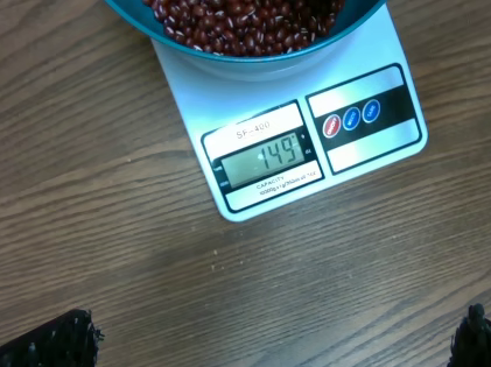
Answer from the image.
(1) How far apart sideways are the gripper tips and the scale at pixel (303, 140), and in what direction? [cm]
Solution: 1.5 centimetres right.
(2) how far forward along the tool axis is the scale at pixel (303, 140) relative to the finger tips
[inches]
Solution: Roughly 6.8 inches.
